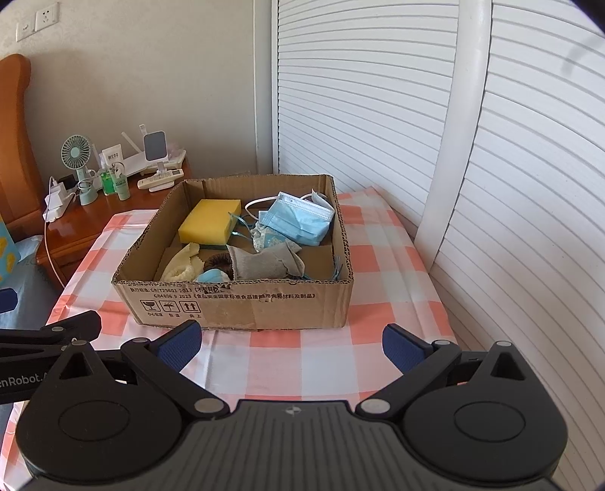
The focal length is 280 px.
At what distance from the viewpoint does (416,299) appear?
0.331m

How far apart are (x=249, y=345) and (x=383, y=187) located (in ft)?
1.325

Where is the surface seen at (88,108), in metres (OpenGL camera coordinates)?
(-0.674, 0.494, -0.642)

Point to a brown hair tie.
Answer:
(217, 261)

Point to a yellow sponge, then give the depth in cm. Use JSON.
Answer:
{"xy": [210, 220], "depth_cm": 38.1}

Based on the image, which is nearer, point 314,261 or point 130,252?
point 130,252

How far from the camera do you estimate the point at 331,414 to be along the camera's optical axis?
57 millimetres

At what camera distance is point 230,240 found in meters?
0.391

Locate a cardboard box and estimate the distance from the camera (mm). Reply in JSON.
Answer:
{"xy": [242, 306], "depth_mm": 270}

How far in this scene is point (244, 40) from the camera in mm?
734

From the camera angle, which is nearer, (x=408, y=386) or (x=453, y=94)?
(x=408, y=386)

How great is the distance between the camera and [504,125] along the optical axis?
0.226 m

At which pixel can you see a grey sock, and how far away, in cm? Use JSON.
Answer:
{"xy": [261, 263], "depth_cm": 31.1}

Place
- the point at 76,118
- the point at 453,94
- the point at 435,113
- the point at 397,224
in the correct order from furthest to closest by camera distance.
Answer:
the point at 76,118 > the point at 397,224 > the point at 435,113 > the point at 453,94

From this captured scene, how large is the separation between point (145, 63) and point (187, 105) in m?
0.227

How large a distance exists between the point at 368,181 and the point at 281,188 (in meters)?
0.221

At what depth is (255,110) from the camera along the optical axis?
92.0cm

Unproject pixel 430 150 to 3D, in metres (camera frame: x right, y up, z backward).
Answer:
(0.216, 0.172, -0.387)

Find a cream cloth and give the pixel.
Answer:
(182, 264)

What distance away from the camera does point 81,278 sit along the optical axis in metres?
0.352

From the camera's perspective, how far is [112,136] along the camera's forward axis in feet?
2.446

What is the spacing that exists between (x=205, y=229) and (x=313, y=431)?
1.134ft

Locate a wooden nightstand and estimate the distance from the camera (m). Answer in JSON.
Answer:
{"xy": [76, 227], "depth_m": 0.566}
